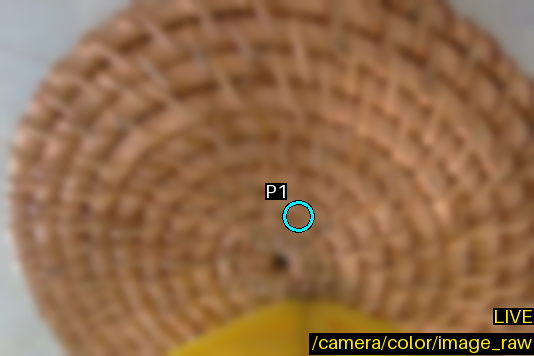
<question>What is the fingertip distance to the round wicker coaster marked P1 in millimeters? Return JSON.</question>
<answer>{"answer_mm": 24}</answer>
